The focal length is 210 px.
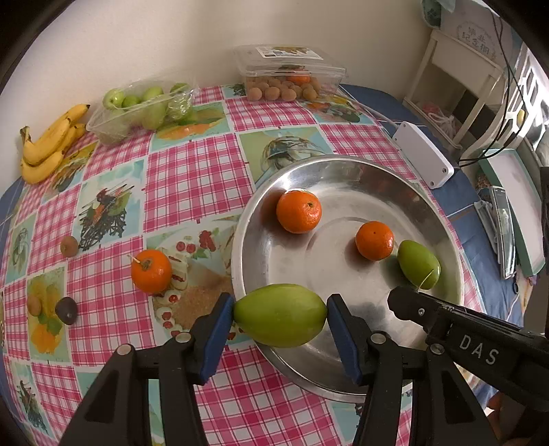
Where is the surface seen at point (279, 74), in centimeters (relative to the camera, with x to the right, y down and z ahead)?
(0.2, -24.5, 23.8)

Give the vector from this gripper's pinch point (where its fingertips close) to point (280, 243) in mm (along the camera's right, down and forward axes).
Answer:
(3, -33, 58)

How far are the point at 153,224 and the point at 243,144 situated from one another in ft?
0.48

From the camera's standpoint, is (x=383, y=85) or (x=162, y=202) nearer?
(x=162, y=202)

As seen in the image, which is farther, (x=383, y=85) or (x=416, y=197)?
(x=383, y=85)

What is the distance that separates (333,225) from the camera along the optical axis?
205 millimetres

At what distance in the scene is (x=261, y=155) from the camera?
0.24 meters

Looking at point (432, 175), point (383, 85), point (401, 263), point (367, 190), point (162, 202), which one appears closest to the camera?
point (401, 263)

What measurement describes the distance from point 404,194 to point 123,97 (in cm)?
47.0

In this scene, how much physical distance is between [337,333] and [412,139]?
31.9cm

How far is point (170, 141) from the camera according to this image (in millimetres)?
237

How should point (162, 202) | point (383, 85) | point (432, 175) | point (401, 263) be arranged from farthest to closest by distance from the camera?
point (383, 85) → point (432, 175) → point (162, 202) → point (401, 263)

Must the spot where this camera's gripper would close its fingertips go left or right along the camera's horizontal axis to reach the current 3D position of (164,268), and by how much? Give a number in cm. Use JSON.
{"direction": "left", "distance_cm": 8.9}

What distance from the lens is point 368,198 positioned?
22.1 centimetres

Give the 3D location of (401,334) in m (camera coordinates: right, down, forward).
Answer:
(0.116, 0.088, 0.160)

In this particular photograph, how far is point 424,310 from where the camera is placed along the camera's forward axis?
0.10 metres

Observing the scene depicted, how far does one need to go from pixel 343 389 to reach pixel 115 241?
0.25m

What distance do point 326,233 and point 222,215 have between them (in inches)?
4.01

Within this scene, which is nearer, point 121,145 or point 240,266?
point 240,266

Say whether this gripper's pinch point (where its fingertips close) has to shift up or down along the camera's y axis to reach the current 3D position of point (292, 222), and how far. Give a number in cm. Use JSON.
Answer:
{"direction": "up", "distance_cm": 5.1}

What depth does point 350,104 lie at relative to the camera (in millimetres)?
335

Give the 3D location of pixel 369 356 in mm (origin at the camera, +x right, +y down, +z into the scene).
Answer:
(36, 46, 69)

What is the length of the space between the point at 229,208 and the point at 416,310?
0.599 ft

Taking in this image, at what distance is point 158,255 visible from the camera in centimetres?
15.0

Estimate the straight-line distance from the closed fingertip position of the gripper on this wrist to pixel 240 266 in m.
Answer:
0.04

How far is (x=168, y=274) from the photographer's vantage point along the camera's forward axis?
0.15m

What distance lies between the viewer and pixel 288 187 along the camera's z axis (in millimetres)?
192
